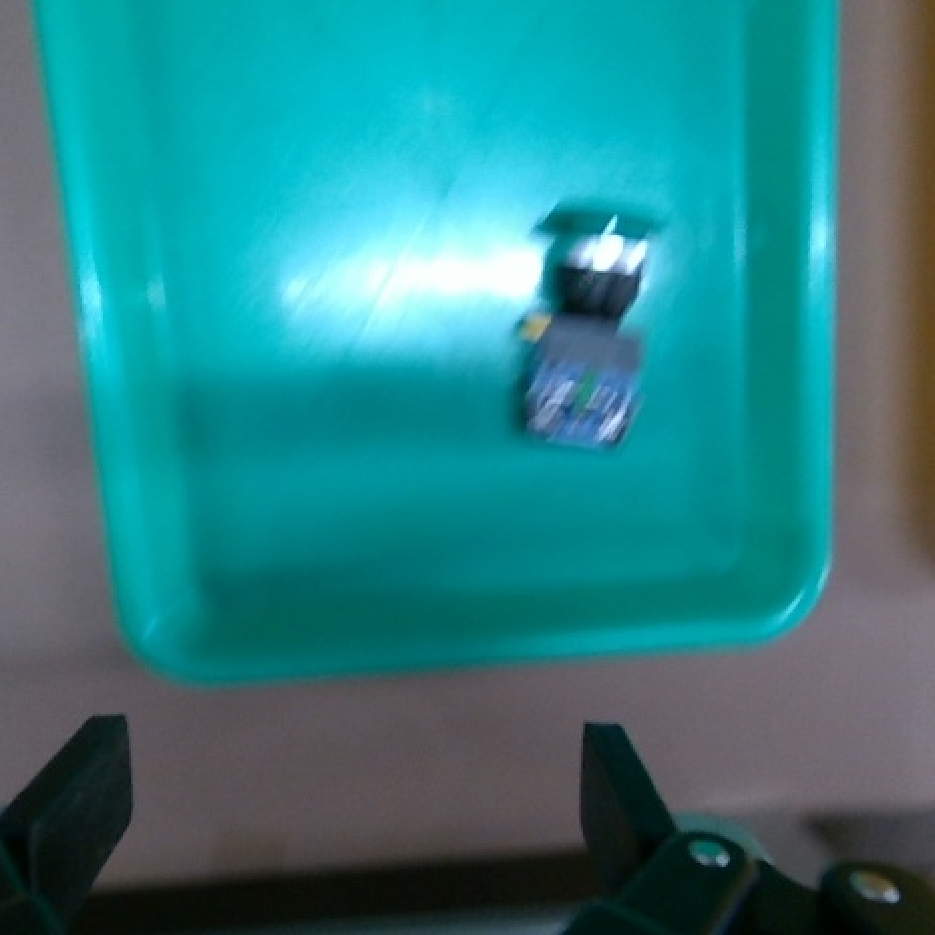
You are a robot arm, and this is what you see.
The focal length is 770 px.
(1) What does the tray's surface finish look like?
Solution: Smooth and glossy
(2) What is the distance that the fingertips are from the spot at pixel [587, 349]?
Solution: Around 148 millimetres.
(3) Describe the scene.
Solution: A teal-green tray sits on a dull pinkish-brown surface, with a small dark and bluish electronic-looking object inside it. Black gripper fingers show at the bottom of the view, and the image is somewhat blurry.
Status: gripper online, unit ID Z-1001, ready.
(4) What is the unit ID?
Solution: The unit ID is Z-1001.
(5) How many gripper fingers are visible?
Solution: Two gripper fingers are visible.
